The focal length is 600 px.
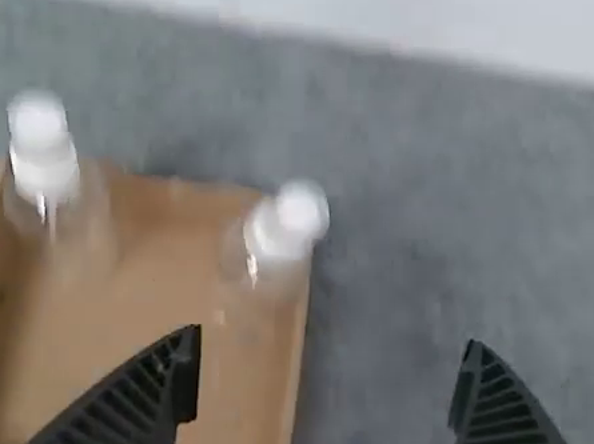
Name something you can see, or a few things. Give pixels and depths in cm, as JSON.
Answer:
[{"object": "brown cardboard box", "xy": [155, 266], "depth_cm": 38.9}]

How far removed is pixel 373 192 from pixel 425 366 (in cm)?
13.0

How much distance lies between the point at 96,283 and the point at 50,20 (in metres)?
0.21

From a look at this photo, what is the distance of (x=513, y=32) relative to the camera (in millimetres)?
490

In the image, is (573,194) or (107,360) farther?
(573,194)

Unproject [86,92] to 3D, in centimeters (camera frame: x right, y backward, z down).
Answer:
(-15.3, -43.4, -9.4)

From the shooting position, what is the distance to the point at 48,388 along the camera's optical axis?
0.34m

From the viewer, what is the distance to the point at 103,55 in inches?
17.76

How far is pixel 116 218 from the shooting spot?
1.254 feet

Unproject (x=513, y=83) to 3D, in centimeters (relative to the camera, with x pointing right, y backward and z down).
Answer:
(18.0, -51.4, -11.5)

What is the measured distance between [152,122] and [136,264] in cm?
11.2

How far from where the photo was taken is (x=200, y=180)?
0.42 meters

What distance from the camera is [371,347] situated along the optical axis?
0.39 meters

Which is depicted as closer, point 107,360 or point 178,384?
point 178,384

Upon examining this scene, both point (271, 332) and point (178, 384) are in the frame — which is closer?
point (178, 384)

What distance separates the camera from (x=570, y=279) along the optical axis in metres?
0.43

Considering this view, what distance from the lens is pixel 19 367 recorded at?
0.34 metres

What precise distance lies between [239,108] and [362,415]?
0.24 meters
